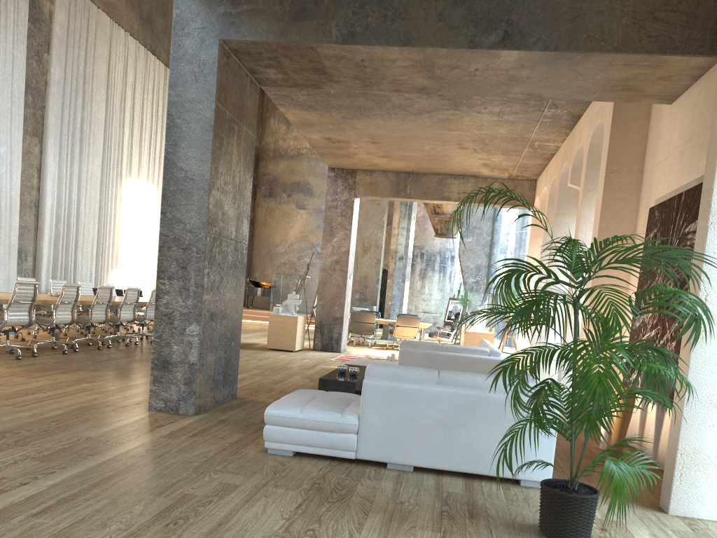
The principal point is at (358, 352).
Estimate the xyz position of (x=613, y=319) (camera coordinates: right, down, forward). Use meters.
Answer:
(1.20, -0.16, 2.89)

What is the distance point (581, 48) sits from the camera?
15.9ft

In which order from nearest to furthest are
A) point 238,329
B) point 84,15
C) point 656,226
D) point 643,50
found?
point 643,50 → point 656,226 → point 238,329 → point 84,15

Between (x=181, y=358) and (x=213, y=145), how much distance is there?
1.89 metres

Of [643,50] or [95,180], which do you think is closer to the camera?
[643,50]

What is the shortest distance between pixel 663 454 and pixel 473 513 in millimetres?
2416

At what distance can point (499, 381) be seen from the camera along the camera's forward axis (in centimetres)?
430

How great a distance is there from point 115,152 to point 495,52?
16780mm

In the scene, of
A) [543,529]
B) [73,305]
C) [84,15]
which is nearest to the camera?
[543,529]

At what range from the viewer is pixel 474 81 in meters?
5.67

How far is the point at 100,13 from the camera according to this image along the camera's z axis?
57.4ft

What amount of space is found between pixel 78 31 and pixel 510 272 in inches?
696

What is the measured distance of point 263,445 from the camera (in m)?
4.70

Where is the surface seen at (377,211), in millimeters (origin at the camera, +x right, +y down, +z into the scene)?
(594, -4492, 19705)

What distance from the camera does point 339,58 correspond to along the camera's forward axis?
17.8ft

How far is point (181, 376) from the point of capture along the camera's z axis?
5522 millimetres

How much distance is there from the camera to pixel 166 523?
118 inches

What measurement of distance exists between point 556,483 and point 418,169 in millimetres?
9869

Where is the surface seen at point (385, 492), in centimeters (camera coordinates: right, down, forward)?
(17, 87, 382)

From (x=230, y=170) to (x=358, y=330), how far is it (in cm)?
961

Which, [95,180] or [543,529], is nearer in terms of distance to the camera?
[543,529]

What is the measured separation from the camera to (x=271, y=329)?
12360mm

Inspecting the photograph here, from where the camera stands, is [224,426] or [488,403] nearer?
[488,403]
